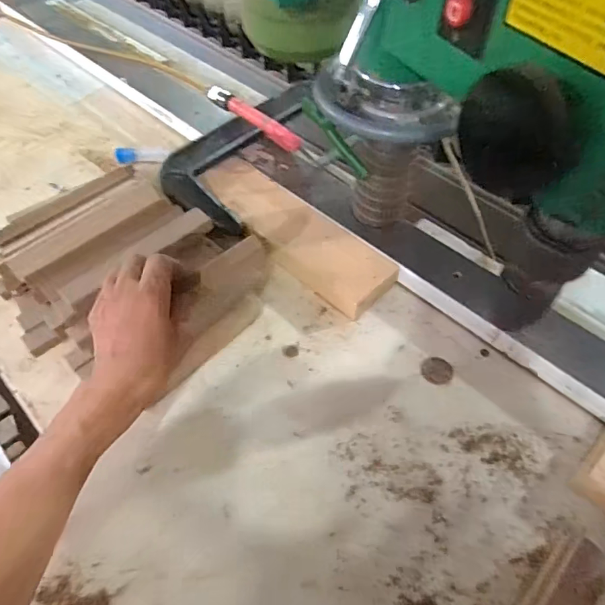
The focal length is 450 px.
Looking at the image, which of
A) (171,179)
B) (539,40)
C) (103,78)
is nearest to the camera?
(539,40)

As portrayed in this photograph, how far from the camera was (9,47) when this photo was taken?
1018mm

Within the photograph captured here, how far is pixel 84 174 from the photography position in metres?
0.739

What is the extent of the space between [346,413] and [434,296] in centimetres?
18.1

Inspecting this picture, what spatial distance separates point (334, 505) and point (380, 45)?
427mm

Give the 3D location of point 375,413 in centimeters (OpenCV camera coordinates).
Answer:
(7.8, 12.0, 47.5)

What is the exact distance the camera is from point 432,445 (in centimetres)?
45.7

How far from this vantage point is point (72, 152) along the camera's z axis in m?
0.768

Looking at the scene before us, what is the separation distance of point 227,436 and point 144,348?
0.545 ft

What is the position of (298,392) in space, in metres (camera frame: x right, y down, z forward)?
(-0.004, 0.100, 0.490)

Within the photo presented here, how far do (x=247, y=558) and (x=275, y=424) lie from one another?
0.128m

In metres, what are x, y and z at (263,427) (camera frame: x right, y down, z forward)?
(-0.041, 0.134, 0.467)

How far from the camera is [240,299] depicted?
0.535 meters

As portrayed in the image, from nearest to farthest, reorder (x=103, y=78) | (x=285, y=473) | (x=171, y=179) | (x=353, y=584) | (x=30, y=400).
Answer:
(x=353, y=584) → (x=285, y=473) → (x=30, y=400) → (x=171, y=179) → (x=103, y=78)

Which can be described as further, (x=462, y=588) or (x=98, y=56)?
(x=98, y=56)

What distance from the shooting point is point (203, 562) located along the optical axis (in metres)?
0.395

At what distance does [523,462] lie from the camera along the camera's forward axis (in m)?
0.449

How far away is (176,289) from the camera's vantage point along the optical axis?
15.48 inches

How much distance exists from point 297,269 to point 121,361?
285mm

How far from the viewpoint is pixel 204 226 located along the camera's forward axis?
0.523 metres

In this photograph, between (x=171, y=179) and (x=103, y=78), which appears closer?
(x=171, y=179)

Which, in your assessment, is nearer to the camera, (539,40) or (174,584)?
(539,40)

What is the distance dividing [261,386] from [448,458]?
0.209 metres
